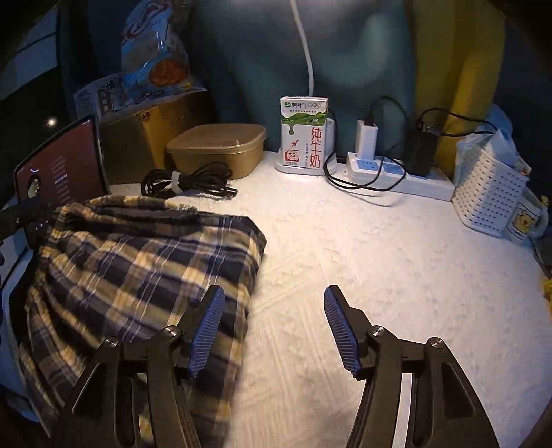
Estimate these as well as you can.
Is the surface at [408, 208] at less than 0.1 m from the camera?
no

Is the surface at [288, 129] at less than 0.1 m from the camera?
no

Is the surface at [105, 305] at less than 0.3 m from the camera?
yes

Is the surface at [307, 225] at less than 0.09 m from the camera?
no

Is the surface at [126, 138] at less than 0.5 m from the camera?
yes

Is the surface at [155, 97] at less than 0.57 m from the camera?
yes

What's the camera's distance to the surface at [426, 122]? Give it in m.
0.221 m from the camera.

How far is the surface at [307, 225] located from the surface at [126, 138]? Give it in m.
My estimate is 0.321 m.

